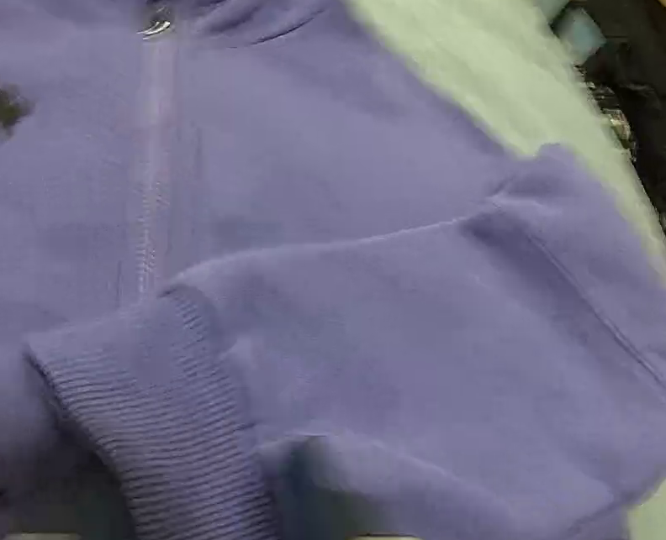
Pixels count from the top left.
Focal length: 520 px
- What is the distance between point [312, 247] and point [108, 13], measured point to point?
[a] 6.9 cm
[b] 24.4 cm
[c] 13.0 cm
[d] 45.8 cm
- [c]
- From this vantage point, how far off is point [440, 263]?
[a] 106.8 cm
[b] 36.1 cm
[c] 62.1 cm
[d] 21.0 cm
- [d]
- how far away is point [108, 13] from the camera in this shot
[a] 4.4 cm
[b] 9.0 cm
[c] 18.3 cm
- [c]
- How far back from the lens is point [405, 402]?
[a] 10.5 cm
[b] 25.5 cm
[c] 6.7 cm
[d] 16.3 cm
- [d]
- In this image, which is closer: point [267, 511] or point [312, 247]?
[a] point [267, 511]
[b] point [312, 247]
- [a]
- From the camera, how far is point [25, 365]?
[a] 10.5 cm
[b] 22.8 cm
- [a]
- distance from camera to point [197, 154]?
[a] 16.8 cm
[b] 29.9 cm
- [a]
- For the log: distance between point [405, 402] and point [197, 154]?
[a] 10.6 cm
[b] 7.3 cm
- [a]
